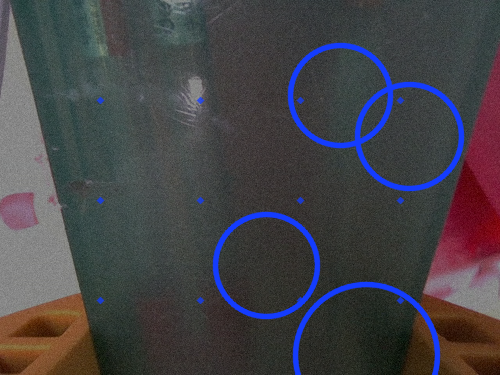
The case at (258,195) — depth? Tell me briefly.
About 2.2 inches from the camera.

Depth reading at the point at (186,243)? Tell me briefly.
Around 2.3 inches.

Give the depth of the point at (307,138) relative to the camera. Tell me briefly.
Roughly 2.1 inches from the viewpoint.

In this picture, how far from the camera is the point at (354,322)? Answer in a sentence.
The camera is 2.5 inches from the point at (354,322).

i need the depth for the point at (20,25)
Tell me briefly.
Maybe 1.8 inches.

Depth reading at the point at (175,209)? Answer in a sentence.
It's roughly 2.2 inches from the lens.

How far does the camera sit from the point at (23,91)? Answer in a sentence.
The point at (23,91) sits about 9.5 inches away.

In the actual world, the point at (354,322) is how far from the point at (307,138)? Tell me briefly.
1.5 inches or so.

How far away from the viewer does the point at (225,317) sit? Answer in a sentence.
That's 2.5 inches.

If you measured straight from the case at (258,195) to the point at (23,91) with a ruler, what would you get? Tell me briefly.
approx 10.7 inches

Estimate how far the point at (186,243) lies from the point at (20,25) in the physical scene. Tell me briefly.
About 1.7 inches.

